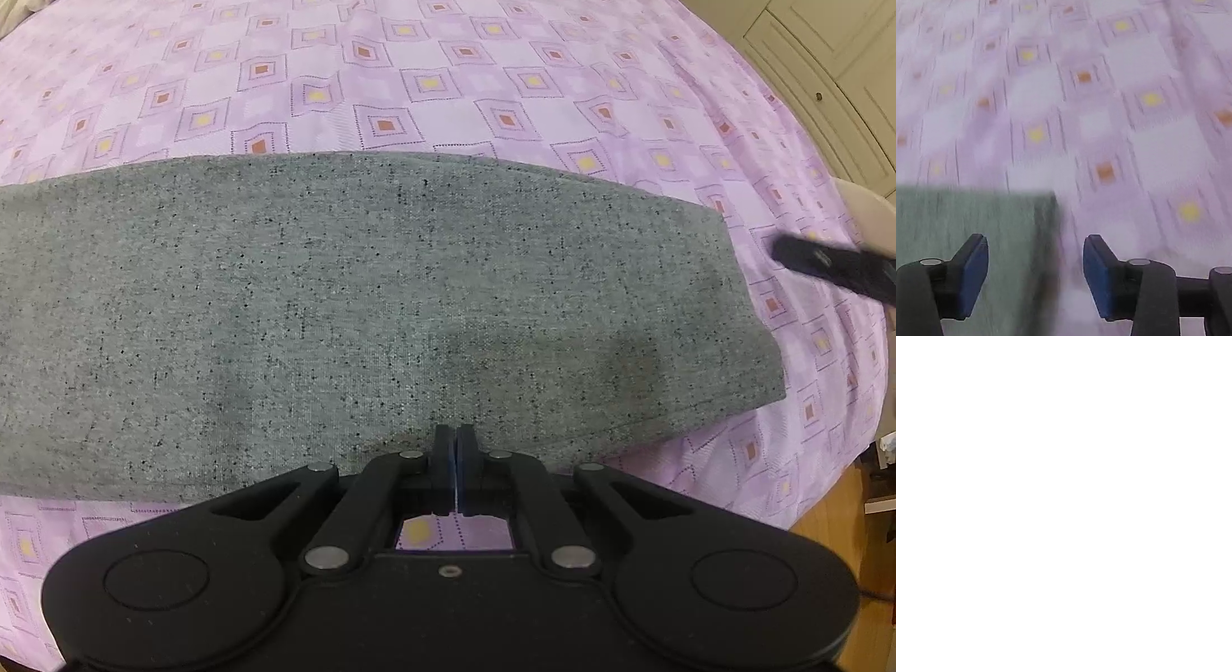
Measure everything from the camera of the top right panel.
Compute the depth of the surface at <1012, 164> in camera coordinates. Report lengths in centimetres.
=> ~25.2 centimetres
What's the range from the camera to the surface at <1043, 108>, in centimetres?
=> ~27.4 centimetres
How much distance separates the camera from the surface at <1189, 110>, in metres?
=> ~0.234 metres
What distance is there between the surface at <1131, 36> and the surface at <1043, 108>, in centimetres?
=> ~9.1 centimetres
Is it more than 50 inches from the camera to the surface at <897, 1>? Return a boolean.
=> false
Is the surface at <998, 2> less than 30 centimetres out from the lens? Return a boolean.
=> false
